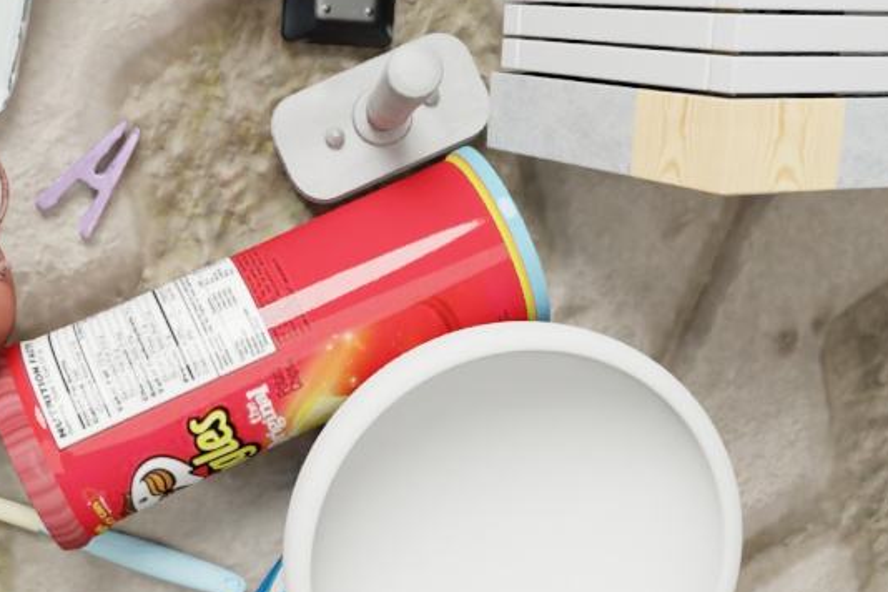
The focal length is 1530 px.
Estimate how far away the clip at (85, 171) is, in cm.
62.2
